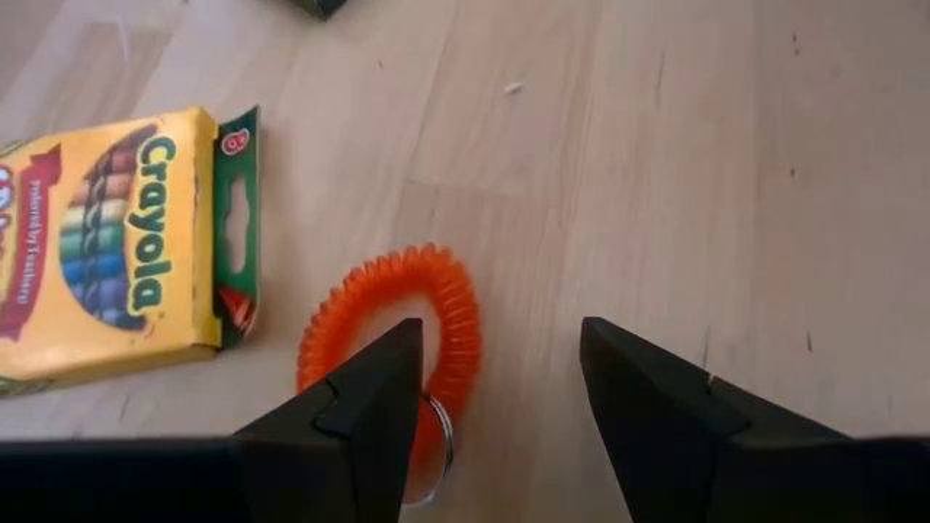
The correct sideways move for the gripper to line up with the Crayola crayon box near (127, 298) is to the left.
From the camera's view, relative to the Crayola crayon box near (127, 298), the orange coil is on the right.
Gripper direction (vertical, image) to get away from the orange coil: down.
